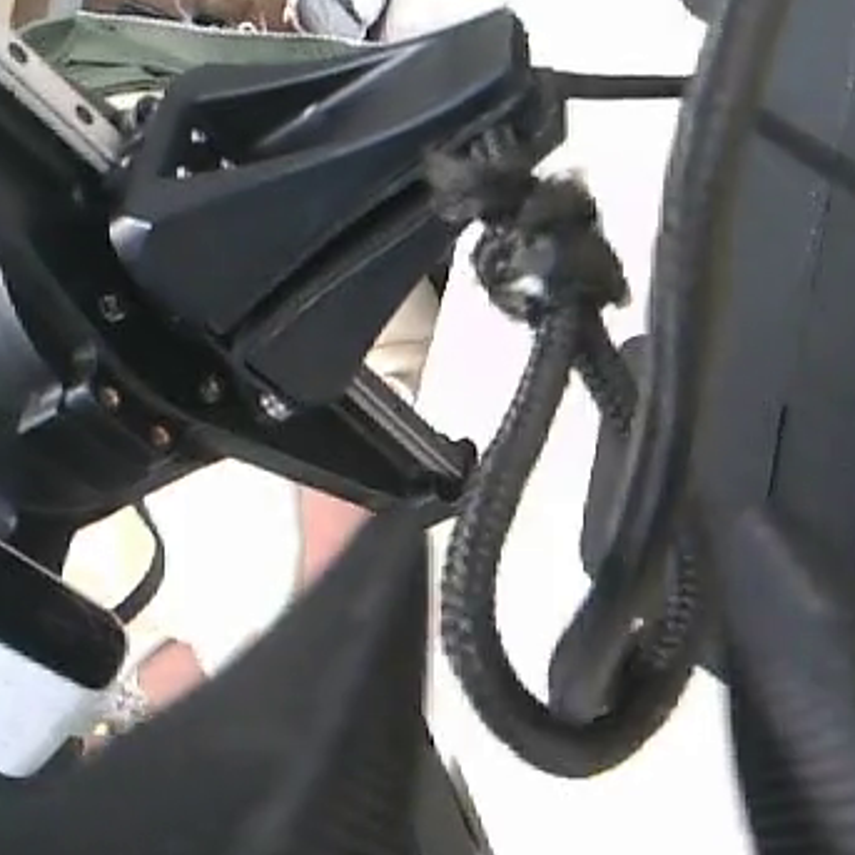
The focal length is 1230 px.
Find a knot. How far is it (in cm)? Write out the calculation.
Pixel: (539, 262)
Endpoints: (482, 281), (602, 231)
Size in the image = sqrt((602 - 482)**2 + (281 - 231)**2) = 130 px
Physical size ~ 1.9 cm
Depth = focal length * physical size / size in the image = 1230 * 1.9 / 130 = 18.0 cm
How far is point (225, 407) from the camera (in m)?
0.246
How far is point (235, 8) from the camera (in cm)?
474.9
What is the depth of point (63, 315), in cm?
22.9
